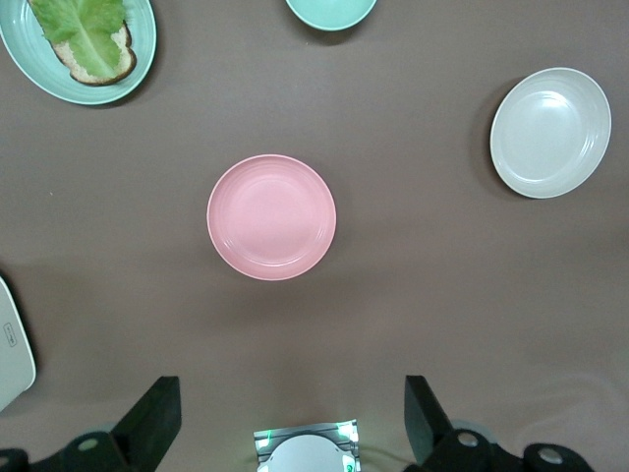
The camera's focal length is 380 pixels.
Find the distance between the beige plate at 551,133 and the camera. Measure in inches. 24 in.
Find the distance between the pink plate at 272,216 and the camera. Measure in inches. 24 in.
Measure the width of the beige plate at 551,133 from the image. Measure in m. 0.20 m.
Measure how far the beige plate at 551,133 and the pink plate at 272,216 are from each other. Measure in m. 0.47 m.
